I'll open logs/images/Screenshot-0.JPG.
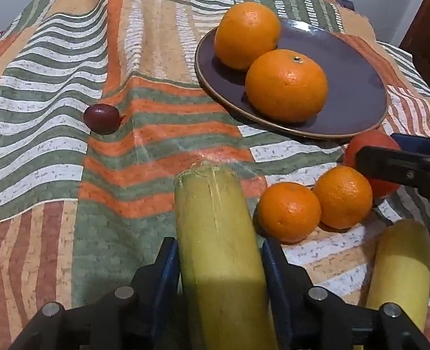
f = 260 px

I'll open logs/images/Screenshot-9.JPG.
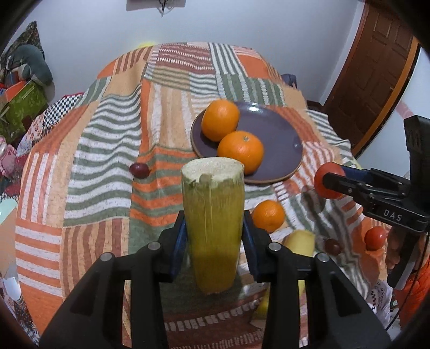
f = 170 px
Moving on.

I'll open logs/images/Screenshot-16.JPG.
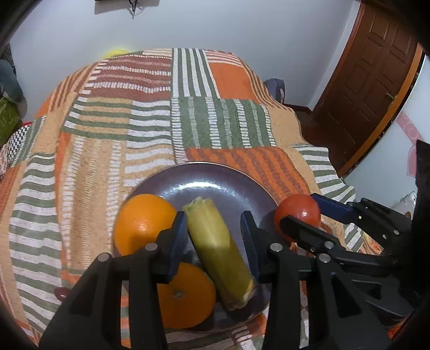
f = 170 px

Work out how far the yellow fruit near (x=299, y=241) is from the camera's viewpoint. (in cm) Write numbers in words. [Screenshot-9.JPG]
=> fifteen centimetres
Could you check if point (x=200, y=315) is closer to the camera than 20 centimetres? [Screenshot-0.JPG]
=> yes
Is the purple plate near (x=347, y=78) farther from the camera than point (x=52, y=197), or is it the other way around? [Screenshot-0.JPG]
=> the purple plate near (x=347, y=78)
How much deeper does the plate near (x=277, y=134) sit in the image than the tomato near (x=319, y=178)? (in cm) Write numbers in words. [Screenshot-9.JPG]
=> twelve centimetres
